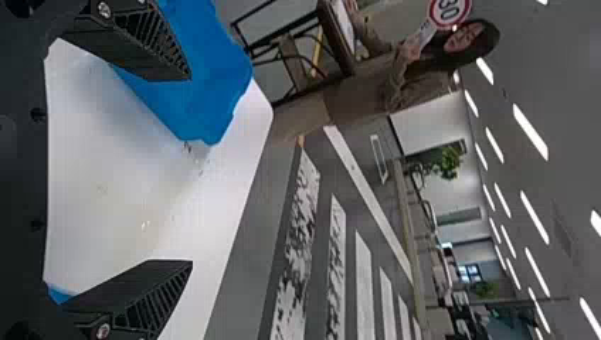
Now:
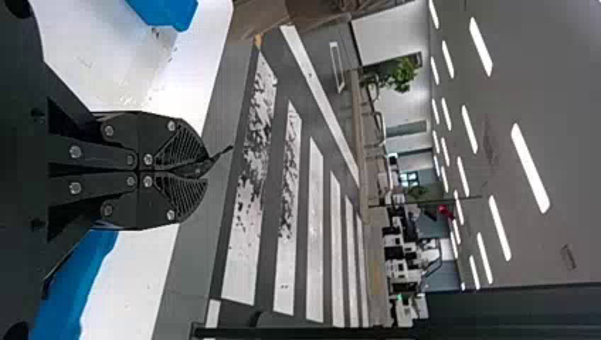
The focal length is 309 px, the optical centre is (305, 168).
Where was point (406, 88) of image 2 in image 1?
[452, 175]
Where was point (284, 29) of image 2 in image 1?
[326, 128]
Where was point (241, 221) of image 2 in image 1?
[281, 332]
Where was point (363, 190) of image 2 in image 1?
[418, 288]
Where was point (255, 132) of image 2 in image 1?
[298, 229]
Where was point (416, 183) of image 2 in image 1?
[478, 277]
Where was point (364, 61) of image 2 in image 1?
[406, 151]
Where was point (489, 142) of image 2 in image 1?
[563, 231]
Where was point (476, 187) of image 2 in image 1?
[558, 286]
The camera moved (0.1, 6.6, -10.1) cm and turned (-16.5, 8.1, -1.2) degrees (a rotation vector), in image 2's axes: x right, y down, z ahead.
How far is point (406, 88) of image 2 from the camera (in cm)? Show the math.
Same point in image 1: (452, 175)
Lens distortion: small
With the camera's turn undone = (452, 175) rotated by (16.5, -8.1, 1.2) degrees = (406, 89)
Shift in y = 89 - 88 = 1 px, too small to triangulate
Depth ≈ 932.0 cm
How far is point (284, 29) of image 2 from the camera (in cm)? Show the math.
Same point in image 1: (326, 128)
Lens distortion: small
With the camera's turn undone = (326, 128) rotated by (16.5, -8.1, 1.2) degrees = (284, 31)
Shift in y = 31 - 29 = 2 px, too small to triangulate
Depth ≈ 384.8 cm
